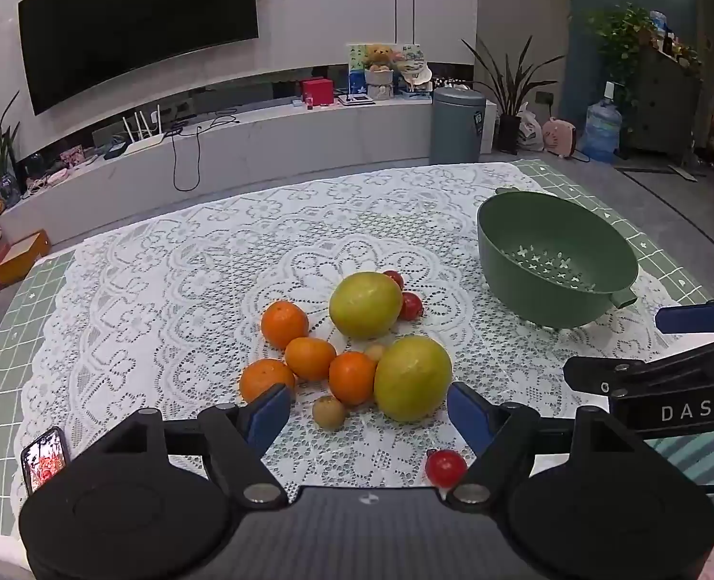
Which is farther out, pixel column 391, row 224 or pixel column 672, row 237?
pixel column 672, row 237
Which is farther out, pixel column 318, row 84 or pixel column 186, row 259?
pixel column 318, row 84
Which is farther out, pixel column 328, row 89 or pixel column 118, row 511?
pixel column 328, row 89
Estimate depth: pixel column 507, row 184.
61.9 cm
